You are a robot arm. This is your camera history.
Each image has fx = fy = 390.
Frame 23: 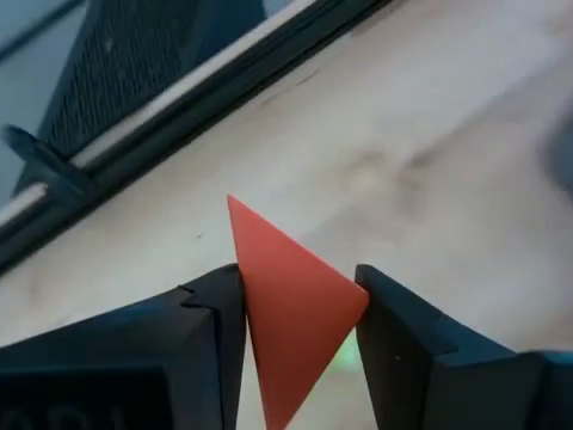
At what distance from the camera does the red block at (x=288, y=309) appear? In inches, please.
roughly 3.5 inches

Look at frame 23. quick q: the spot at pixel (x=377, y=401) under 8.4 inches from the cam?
yes

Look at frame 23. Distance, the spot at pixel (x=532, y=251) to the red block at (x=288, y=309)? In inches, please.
roughly 6.7 inches

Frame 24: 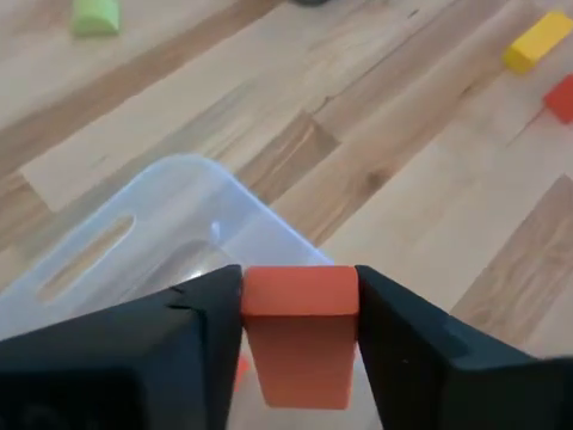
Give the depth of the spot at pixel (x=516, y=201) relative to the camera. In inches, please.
roughly 11.5 inches

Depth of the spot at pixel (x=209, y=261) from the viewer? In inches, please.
roughly 9.4 inches

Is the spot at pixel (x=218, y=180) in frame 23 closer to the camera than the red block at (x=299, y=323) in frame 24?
no

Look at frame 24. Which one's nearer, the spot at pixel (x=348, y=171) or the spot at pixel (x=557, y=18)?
the spot at pixel (x=348, y=171)

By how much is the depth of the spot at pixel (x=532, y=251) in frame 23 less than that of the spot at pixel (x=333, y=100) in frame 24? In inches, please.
3.9 inches

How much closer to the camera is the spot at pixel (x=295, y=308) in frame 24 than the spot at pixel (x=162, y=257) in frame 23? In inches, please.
5.4 inches

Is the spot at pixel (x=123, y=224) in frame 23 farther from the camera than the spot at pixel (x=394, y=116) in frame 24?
no

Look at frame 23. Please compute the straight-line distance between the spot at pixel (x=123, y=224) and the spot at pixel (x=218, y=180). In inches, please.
roughly 2.7 inches

